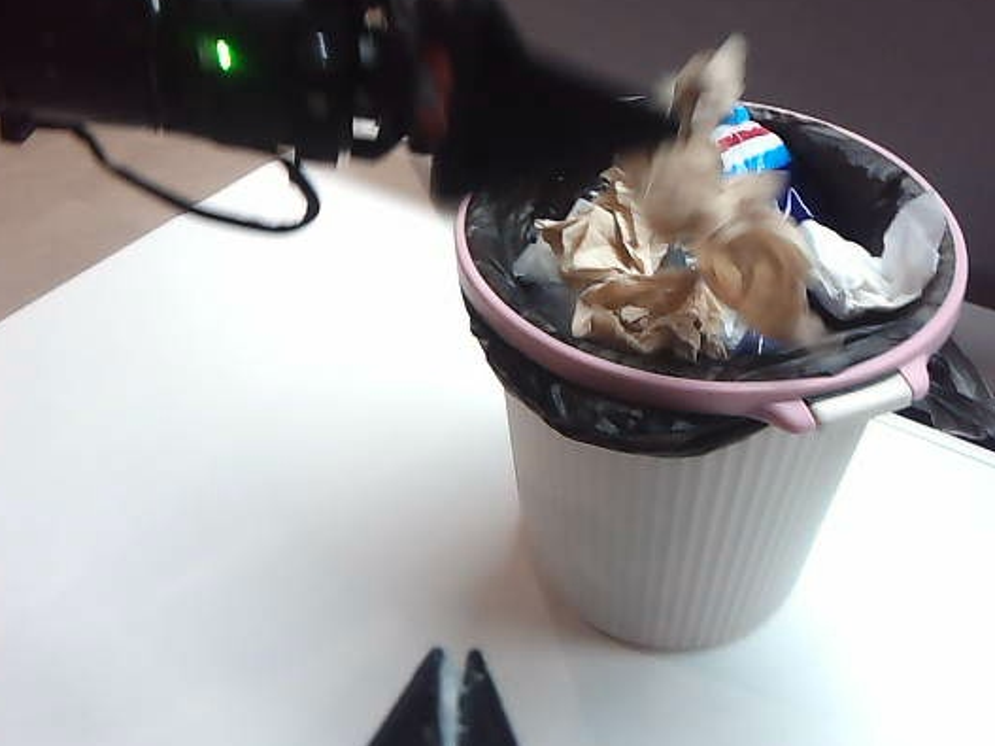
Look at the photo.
- finger-to-trash can at (678, 505) gap: 0.33 metres.
